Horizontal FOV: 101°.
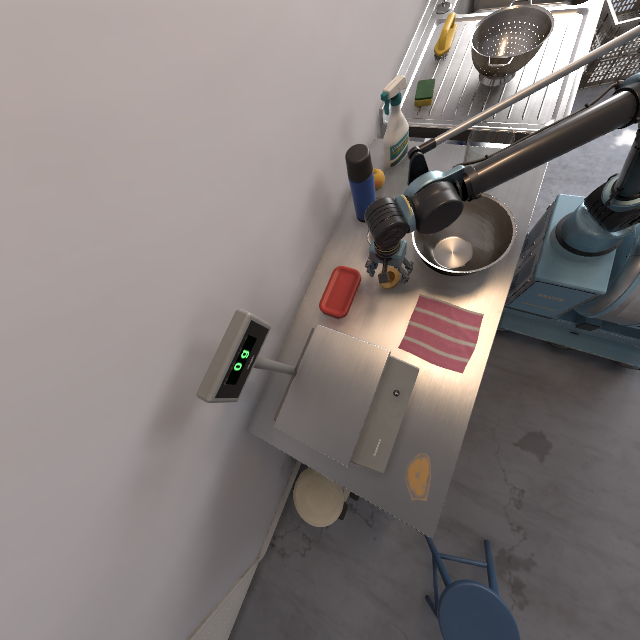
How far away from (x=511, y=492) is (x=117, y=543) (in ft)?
5.436

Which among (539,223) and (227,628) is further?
(227,628)

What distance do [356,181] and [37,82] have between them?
66.7 centimetres

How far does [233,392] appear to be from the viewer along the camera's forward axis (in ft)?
1.719

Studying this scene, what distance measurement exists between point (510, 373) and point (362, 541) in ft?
4.083

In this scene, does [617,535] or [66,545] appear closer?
[66,545]

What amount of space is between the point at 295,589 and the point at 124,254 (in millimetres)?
1949

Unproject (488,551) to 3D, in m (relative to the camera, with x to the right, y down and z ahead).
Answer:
(0.792, 1.089, 1.238)

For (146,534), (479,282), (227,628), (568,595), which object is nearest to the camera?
(146,534)

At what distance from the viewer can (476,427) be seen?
1.454 metres

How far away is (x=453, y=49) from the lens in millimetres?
1077

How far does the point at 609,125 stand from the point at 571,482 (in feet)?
5.181

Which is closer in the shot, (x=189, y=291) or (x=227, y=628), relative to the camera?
(x=189, y=291)

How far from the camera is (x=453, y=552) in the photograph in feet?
4.383

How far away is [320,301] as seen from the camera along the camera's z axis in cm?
84.7

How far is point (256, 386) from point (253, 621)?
1.630 m

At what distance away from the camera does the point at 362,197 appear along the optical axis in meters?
0.834

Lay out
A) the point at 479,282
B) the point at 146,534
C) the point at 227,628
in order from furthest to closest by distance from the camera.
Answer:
the point at 227,628
the point at 479,282
the point at 146,534

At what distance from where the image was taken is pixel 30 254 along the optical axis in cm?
29.1

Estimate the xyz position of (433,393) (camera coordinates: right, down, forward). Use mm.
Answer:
(323, 209, 749)

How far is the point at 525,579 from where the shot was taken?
4.068ft

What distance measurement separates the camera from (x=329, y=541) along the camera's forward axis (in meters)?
1.494

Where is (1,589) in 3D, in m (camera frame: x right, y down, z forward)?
(-0.450, 0.381, 0.372)
